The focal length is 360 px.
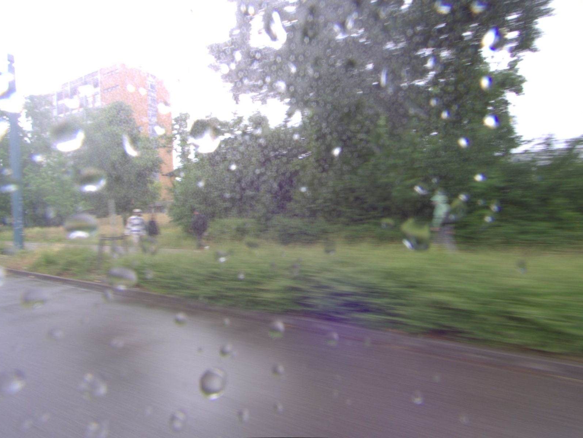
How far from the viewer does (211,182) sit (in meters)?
20.6

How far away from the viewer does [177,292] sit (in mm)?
7080

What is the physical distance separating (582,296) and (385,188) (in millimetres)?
8503

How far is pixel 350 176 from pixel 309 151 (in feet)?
48.9

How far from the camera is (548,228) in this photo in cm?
896

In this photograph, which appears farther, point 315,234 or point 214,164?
point 214,164

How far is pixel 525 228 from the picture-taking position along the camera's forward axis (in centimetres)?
917

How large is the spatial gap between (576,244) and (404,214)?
15.9 feet

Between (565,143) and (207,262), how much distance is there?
34.3 feet

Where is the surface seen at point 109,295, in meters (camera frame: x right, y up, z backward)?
(-3.92, -1.58, -7.61)

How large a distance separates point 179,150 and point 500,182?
30266mm

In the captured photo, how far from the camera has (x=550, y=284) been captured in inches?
155

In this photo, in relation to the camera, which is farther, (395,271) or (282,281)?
(282,281)

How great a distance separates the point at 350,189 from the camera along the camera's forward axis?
1295cm

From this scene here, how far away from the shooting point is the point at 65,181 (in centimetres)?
3417

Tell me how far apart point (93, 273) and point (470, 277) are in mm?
9906

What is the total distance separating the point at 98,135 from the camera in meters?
9.02

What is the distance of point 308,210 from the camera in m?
13.6

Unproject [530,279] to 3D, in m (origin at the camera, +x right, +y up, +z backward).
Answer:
(2.80, -0.68, -4.21)

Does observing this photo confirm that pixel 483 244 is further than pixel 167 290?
Yes

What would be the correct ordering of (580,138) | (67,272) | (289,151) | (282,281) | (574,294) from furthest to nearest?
(289,151)
(67,272)
(580,138)
(282,281)
(574,294)

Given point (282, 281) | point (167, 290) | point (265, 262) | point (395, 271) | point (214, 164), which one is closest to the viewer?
point (395, 271)

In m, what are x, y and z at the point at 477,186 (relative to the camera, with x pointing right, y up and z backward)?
(4.90, 0.83, -9.51)
